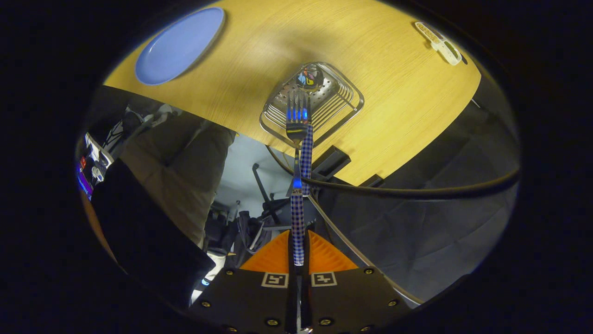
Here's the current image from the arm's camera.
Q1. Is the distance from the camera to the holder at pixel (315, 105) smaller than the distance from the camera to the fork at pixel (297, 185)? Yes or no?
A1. no

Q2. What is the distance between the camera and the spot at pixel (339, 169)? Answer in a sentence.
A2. It's 31.6 centimeters away.

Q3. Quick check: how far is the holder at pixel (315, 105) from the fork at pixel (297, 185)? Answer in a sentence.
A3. My estimate is 16.7 centimeters.

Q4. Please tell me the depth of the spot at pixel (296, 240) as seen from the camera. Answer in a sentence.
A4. Its depth is about 11.7 centimeters.

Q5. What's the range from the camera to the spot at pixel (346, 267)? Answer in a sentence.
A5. It's roughly 7.3 centimeters from the lens.

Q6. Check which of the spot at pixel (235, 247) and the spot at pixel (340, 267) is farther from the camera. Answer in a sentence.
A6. The spot at pixel (235, 247) is further.

